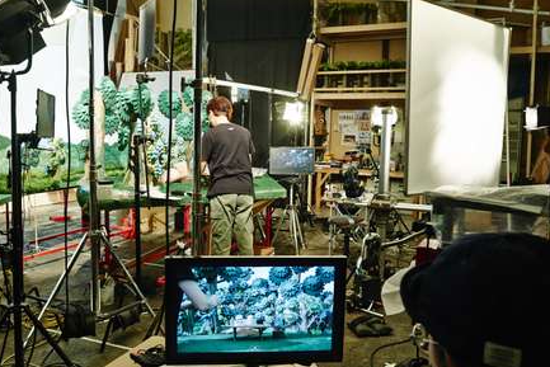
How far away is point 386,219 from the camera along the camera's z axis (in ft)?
13.5

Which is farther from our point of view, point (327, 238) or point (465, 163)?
point (327, 238)

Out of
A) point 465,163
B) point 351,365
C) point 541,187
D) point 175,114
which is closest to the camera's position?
point 541,187

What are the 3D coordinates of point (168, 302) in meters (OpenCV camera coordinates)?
(-0.29, 0.33, 1.33)

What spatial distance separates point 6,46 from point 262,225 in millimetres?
4676

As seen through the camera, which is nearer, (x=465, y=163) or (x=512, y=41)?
(x=465, y=163)

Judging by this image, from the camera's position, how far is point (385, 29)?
25.2ft

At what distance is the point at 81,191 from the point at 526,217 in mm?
3498

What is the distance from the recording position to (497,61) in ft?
8.56

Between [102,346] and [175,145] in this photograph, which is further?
[175,145]

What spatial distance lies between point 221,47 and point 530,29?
531 centimetres

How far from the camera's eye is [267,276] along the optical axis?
1389 mm

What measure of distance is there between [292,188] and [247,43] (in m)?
4.54

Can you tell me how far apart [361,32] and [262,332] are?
7398 millimetres

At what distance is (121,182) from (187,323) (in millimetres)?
3858

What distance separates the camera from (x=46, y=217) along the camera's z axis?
763 cm

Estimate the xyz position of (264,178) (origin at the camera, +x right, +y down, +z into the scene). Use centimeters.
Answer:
(-13, -6, 595)

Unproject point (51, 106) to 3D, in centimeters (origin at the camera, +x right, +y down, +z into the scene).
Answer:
(-117, -41, 251)

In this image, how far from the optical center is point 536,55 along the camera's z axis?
24.7 ft

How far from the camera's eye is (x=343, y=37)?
859 cm

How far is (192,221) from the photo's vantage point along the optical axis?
5.70ft

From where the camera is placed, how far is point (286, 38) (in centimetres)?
916

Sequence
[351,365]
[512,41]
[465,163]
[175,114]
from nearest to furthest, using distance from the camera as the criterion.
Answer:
[465,163] → [351,365] → [175,114] → [512,41]
